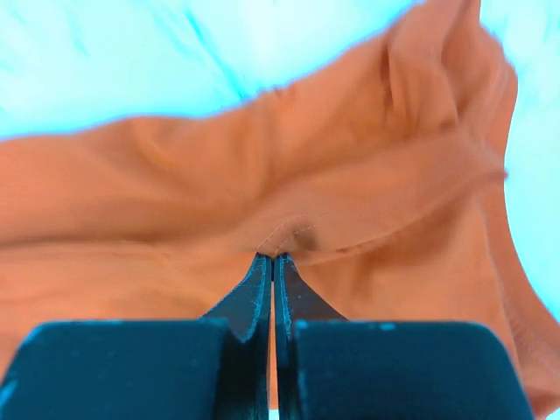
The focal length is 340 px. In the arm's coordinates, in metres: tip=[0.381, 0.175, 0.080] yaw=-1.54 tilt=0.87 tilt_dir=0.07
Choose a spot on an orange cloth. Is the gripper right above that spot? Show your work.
Orange cloth: at (362, 170)
Going straight down, the gripper lands at: (277, 247)
Gap right in the picture ≈ 0.049 m
Gap up in the picture ≈ 0.045 m
Picture right, in the arm's axes = (cos(yaw), sin(yaw)) = (cos(-1.54), sin(-1.54)) = (0.031, -1.000)
Picture up, in the arm's axes = (-sin(yaw), cos(yaw)) = (1.000, 0.031)
Move = gap right × picture right + gap up × picture up = 0.049 × (0.031, -1.000) + 0.045 × (1.000, 0.031) = (0.047, -0.048) m
Target = tip + move = (0.381, 0.175) + (0.047, -0.048) = (0.428, 0.127) m
Length of the move = √(0.047² + (-0.048)²) = 0.067 m
Lined up (within 0.02 m)? 0.067 ≥ 0.02, so no
